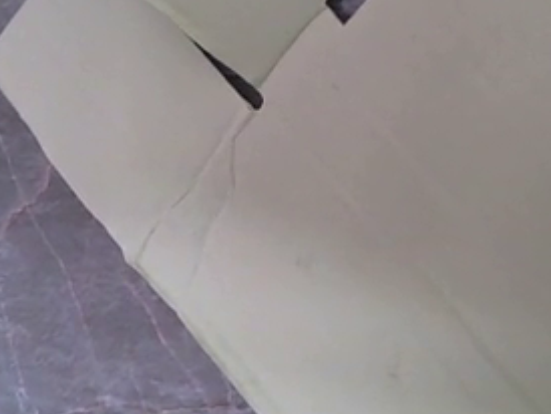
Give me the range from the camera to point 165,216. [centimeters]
12.9 cm.
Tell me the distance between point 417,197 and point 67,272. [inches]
2.9 in.
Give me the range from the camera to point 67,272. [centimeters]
14.8 cm.
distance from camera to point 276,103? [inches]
4.3 in.
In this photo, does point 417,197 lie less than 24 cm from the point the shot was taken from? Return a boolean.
True
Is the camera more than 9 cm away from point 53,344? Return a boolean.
True
